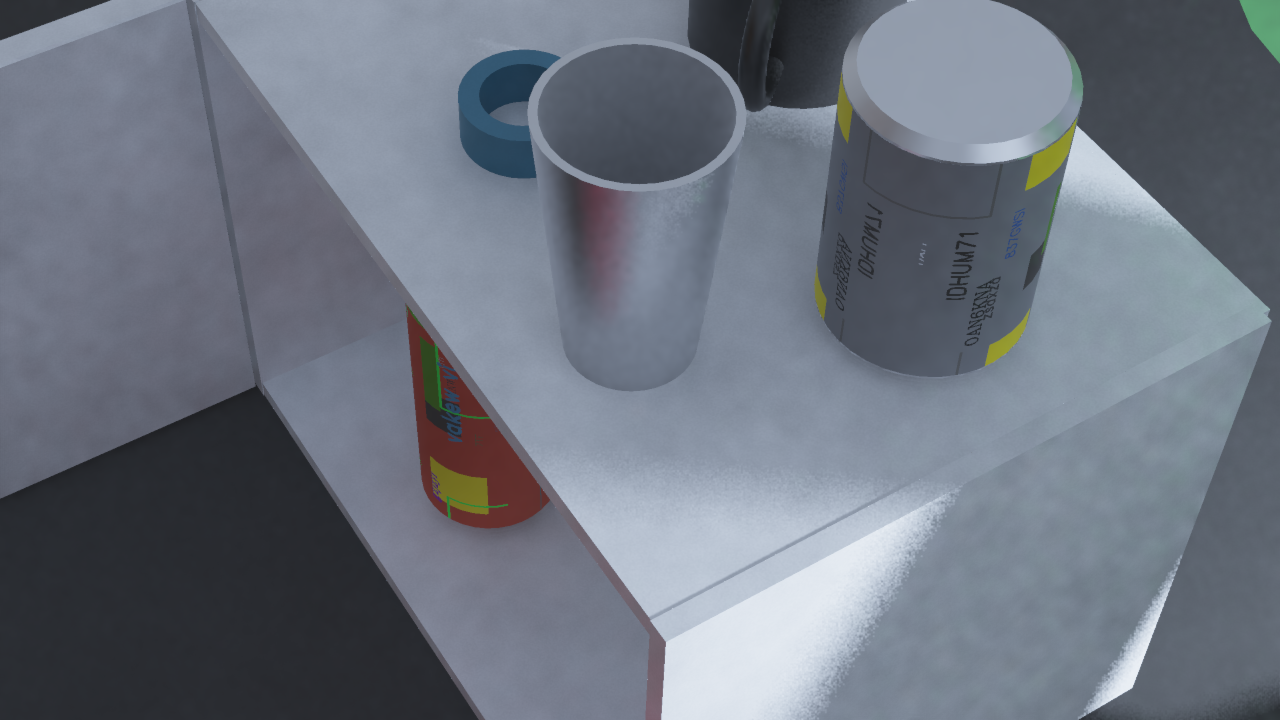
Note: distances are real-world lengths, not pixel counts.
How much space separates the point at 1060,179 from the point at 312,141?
0.907 feet

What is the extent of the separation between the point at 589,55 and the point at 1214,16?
642 mm

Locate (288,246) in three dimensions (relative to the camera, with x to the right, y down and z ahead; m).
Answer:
(-0.156, -0.050, 0.970)

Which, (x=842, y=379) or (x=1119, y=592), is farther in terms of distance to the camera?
(x=1119, y=592)

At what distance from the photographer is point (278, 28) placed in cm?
83.6

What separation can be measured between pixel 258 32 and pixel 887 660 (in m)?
0.333

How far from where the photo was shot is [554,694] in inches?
36.35

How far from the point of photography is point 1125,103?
1.171 metres

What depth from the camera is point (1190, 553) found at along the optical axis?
3.239 feet

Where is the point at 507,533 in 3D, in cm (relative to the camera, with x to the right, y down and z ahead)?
(-5.9, 7.7, 97.5)

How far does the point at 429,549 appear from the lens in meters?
0.968

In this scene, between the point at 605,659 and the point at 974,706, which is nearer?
the point at 974,706

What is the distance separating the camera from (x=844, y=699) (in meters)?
0.774

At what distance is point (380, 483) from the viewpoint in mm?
990

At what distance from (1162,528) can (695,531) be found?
0.228m

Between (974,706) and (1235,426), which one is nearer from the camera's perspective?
(974,706)

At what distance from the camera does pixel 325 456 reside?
3.278 ft
